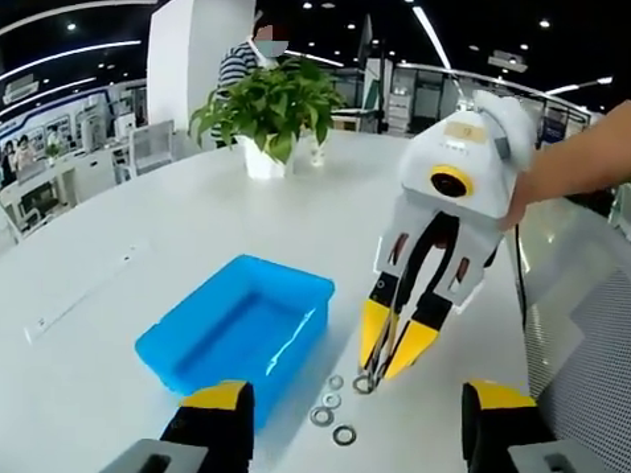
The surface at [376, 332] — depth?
Approximately 178 millimeters.
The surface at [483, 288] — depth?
Approximately 329 millimeters.
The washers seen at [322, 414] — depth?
Approximately 194 millimeters.
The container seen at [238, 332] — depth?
Approximately 274 millimeters.
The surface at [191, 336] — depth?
Approximately 247 millimeters.
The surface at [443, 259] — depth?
Approximately 182 millimeters.
